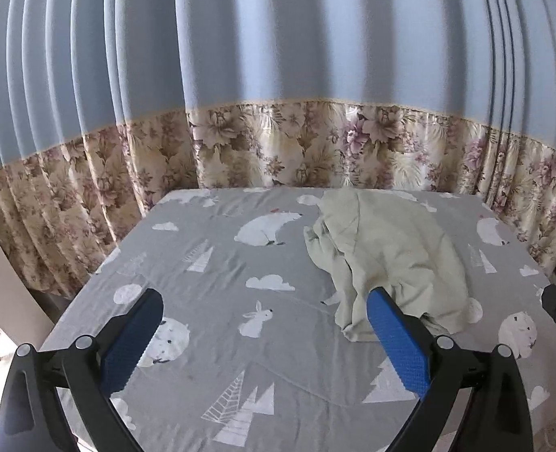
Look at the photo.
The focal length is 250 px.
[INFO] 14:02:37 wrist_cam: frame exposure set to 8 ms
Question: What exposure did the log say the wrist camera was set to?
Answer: The log says the exposure was set to 8 ms.

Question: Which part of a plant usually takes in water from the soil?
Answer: The roots usually take in water from the soil.

Question: Need to know the nearer one: the point at x=423, y=247 or the point at x=357, y=96.
Answer: point at x=423, y=247

Question: Which is the more faraway one, the bed at pixel x=202, y=326 or the point at x=126, y=169?
Answer: point at x=126, y=169

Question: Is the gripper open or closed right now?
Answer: The gripper is open, with its dark jaws spread well apart.

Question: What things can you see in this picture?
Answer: I can see a crumpled beige-grey cloth, a grey patterned sheet with white shapes, blue and floral curtain-like fabric, and dark gripper parts.

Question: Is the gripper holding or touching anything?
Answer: No, the gripper doesn't appear to be holding anything.

Question: Give me the depth of the point at x=120, y=266. [millimetres]
Answer: 442

Question: So how far away from us is the garment at pixel x=388, y=253 in this picture in millimetres?
Answer: 325

